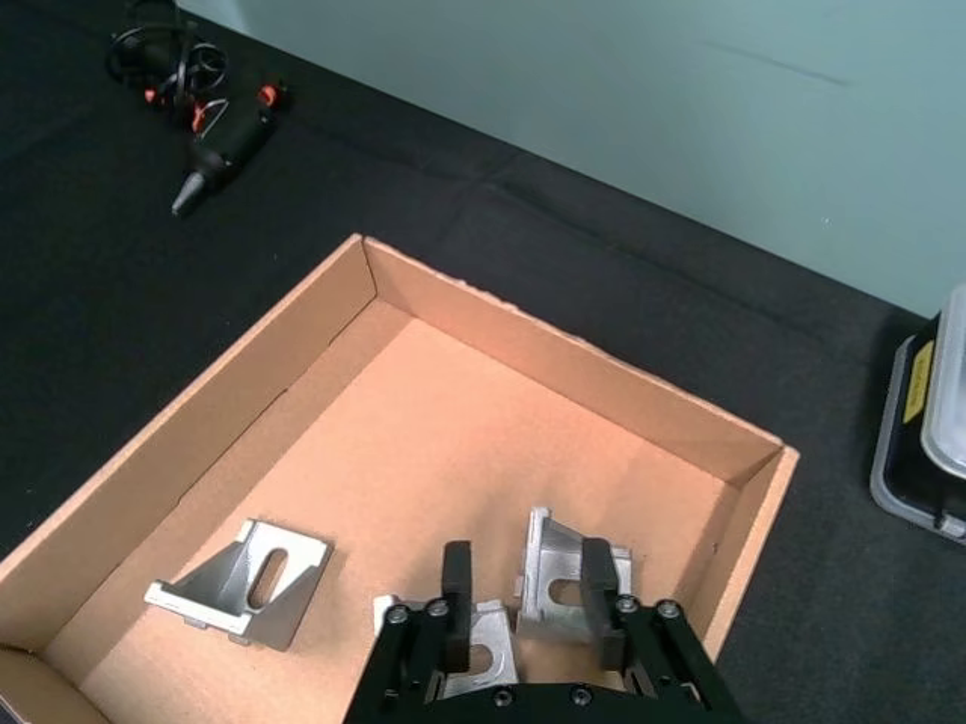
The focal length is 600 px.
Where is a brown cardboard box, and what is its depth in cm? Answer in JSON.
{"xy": [397, 414], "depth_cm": 26.2}
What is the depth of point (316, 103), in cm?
39.0
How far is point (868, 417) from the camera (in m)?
0.259
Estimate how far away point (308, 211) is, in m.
0.335
